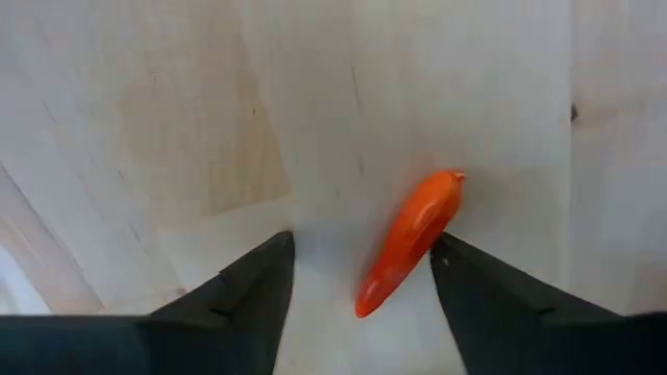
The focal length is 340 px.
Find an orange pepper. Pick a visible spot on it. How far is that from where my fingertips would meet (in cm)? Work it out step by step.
Where the fingertips would meet: pixel (367, 249), depth ≈ 11.0 cm
Orange pepper: pixel (410, 240), depth ≈ 9.9 cm
Ahead = object depth − fingertip depth = 9.9 − 11.0 = -1.1 cm
Right of the fingertips ≈ 1.2 cm
Down from the fingertips ≈ -0.5 cm
Distance = √(ahead² + right² + down²) = √((-1.1)² + 1.2² + (-0.5)²) = 1.7 cm
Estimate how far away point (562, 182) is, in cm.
10.6
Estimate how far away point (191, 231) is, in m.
0.10
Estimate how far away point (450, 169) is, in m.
0.10
